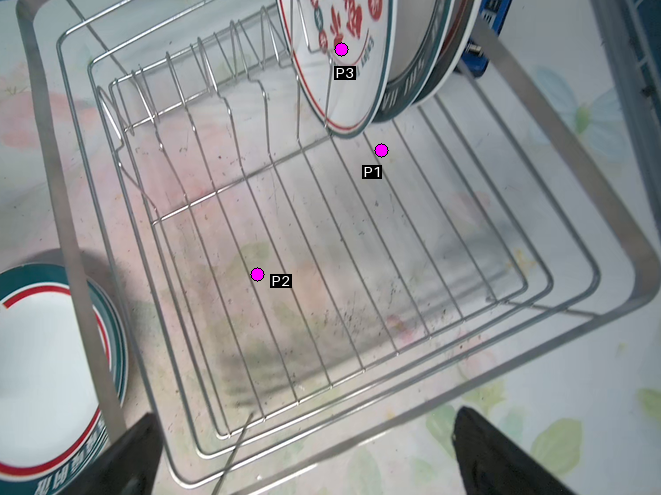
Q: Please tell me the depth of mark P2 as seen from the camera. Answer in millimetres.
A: The depth is 290mm.
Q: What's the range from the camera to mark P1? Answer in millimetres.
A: The depth is 315mm.
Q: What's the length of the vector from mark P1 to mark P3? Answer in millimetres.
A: I get 99mm.
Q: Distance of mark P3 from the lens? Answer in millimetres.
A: Approximately 248mm.
